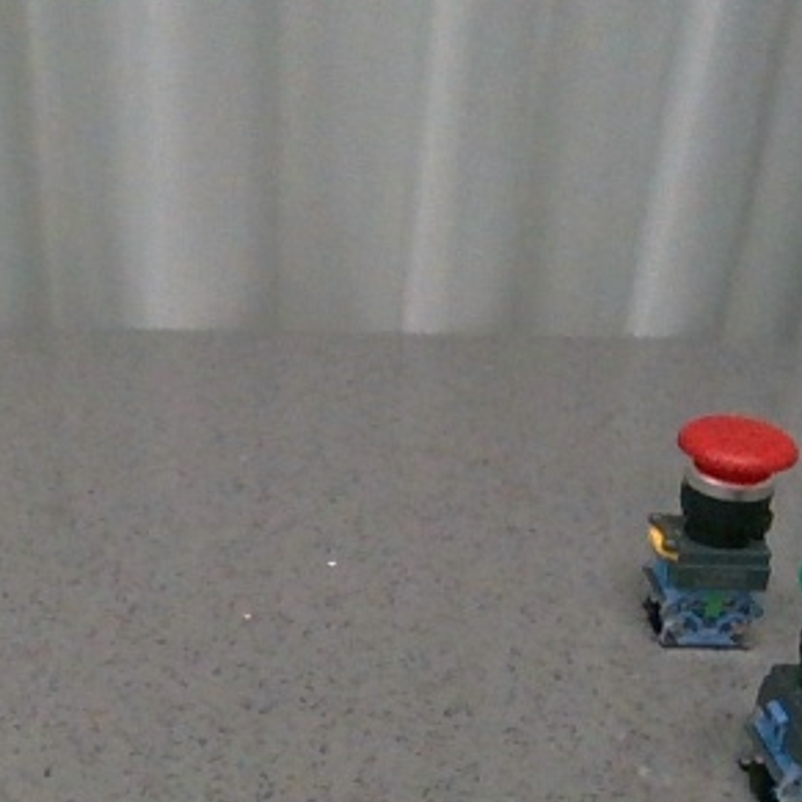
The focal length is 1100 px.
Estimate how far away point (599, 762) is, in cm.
33.4
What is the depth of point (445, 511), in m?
0.477
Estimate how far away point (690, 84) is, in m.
0.618
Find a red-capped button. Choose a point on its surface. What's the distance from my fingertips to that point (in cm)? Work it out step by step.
Where the fingertips would meet: pixel (376, 782), depth ≈ 10.2 cm
Red-capped button: pixel (737, 450), depth ≈ 35.4 cm
Forward = object depth − fingertip depth = 35.4 − 10.2 = 25.2 cm
Right of the fingertips ≈ 13.9 cm
Down from the fingertips ≈ -5.4 cm
Distance = √(forward² + right² + down²) = √(25.2² + 13.9² + (-5.4)²) = 29.3 cm
